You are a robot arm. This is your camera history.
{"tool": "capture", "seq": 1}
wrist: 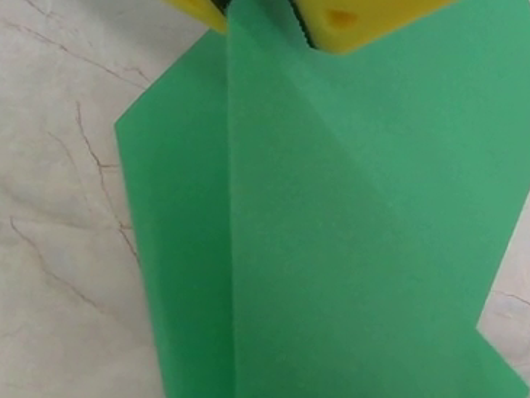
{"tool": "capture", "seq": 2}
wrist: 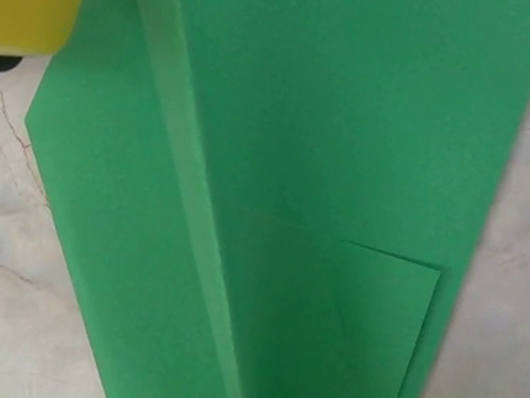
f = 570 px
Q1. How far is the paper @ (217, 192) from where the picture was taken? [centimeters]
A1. 10.9 cm

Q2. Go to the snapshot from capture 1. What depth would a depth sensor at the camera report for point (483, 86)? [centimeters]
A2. 15.8 cm

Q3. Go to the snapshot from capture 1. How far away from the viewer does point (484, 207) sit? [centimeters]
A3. 14.9 cm

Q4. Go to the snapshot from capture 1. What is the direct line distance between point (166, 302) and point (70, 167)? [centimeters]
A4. 3.5 cm

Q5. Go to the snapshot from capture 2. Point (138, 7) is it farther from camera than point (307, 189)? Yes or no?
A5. Yes

